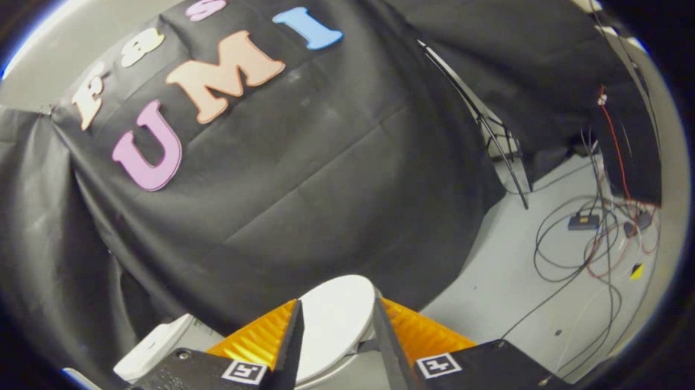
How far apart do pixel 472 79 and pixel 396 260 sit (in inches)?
31.92

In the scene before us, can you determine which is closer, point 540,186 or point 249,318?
point 249,318

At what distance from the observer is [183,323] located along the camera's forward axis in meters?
0.375

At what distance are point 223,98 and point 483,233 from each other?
1.087 metres

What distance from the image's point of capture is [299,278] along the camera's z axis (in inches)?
26.19

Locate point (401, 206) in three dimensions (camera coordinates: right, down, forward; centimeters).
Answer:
(16.1, 3.8, 70.8)

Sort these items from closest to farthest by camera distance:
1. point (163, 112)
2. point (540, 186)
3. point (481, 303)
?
point (481, 303)
point (163, 112)
point (540, 186)

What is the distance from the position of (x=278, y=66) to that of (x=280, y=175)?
16.47 inches

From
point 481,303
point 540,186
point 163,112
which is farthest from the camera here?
point 540,186

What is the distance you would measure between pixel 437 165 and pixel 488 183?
0.306 m

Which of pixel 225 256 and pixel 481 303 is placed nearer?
pixel 481 303

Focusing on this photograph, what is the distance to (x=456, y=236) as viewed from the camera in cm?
76.1

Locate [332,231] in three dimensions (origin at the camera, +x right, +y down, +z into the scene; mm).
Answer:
(-42, 119, 677)

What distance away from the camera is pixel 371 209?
0.690 meters

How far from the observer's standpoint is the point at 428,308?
62.8 cm

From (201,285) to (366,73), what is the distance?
961mm

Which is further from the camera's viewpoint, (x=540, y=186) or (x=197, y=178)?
(x=540, y=186)

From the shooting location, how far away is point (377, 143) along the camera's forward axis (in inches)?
27.24

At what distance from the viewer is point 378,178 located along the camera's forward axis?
2.267 ft

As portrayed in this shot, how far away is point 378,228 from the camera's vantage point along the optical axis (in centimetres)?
69.7

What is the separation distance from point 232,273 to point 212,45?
93.9cm

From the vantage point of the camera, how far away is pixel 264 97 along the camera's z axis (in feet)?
2.152

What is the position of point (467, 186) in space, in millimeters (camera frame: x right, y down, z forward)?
(437, -34, 797)
